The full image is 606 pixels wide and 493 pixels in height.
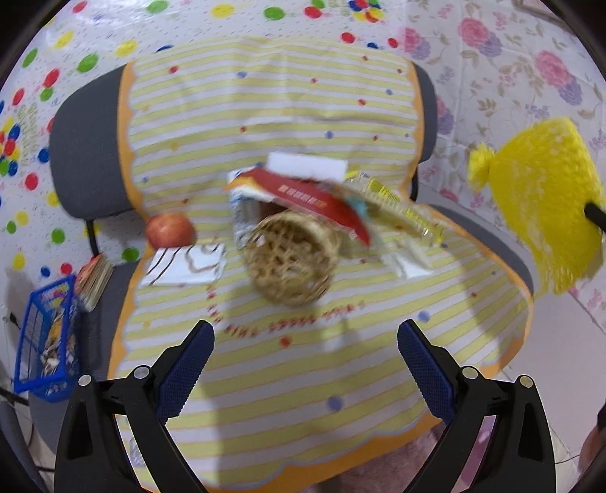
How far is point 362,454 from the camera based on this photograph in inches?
5.67

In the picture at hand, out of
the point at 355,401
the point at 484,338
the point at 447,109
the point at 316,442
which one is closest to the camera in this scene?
the point at 316,442

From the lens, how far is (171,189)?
323 mm

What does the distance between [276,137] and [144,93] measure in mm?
243

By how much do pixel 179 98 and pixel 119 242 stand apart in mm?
389

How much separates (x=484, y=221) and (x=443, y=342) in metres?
0.56

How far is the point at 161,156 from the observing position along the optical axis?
0.938 feet

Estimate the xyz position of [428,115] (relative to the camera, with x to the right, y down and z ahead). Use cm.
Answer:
(27.8, -32.0, 39.9)

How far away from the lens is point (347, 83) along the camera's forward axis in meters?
0.34

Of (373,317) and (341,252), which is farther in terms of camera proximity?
(341,252)

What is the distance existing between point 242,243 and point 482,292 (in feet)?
1.14

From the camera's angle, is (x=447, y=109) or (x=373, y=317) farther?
(x=447, y=109)

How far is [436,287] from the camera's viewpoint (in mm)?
268

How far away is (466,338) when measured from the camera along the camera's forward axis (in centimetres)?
20.4

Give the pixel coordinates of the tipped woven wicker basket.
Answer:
[292,262]

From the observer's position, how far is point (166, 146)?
282mm

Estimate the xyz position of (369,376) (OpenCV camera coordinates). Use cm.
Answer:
(5.8, 10.4, 18.4)

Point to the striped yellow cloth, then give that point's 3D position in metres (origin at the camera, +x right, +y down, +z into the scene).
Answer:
(303, 364), at (-0.001, 0.091, 0.187)

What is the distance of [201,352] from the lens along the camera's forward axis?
0.299 ft
